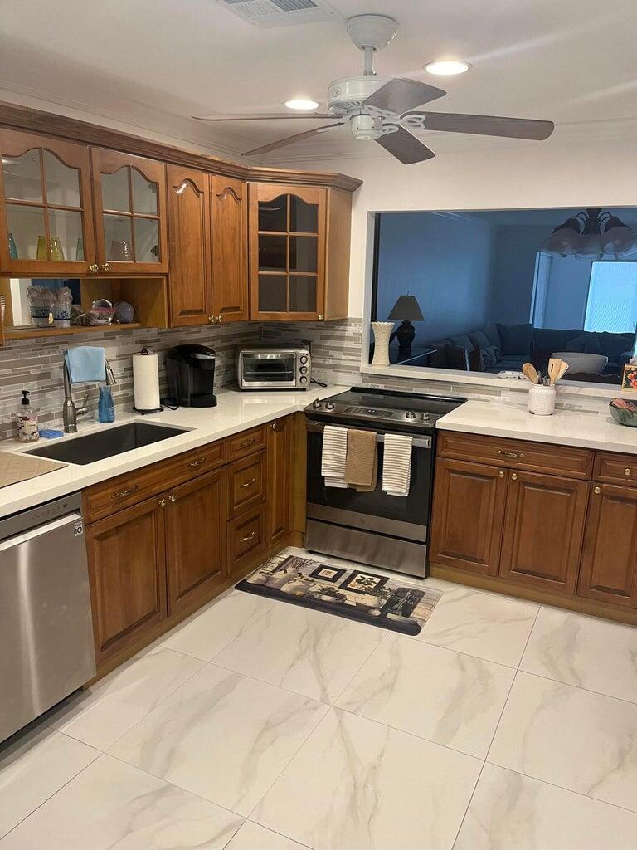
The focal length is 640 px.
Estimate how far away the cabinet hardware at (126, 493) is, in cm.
254.1
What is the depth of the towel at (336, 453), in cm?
350.9
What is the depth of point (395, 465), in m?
3.321
